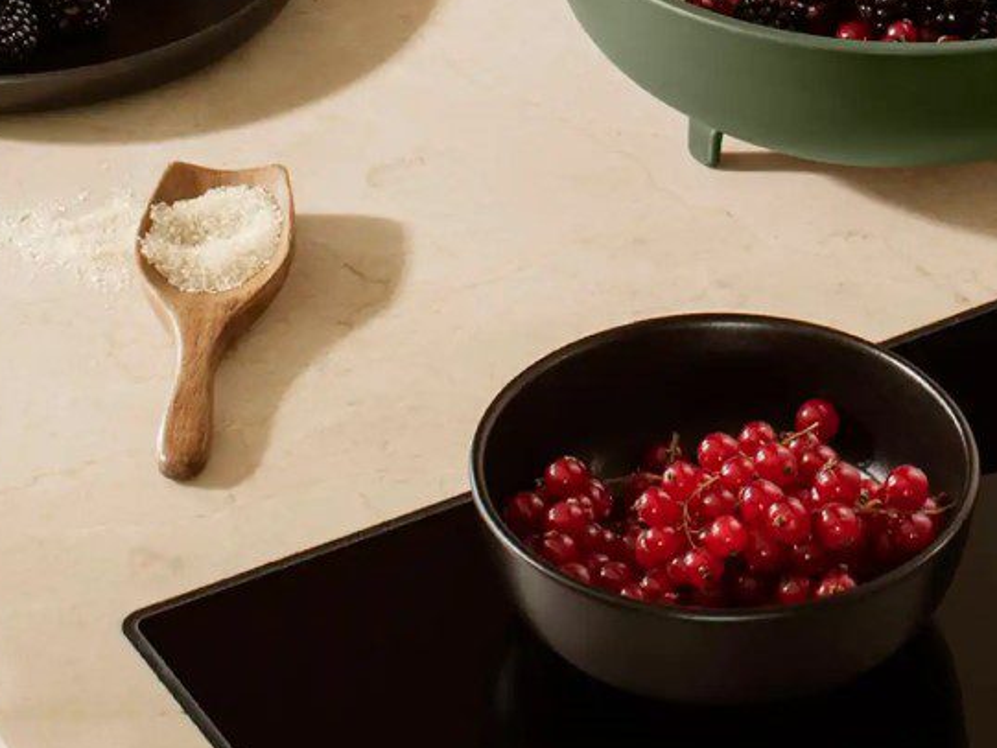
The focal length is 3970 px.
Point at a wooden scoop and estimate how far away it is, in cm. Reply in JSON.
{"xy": [209, 312], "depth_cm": 122.6}
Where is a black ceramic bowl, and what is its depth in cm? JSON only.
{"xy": [697, 400], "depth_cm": 117.0}
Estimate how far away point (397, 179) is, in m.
1.306
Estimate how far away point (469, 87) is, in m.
1.351
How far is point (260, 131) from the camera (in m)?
1.325
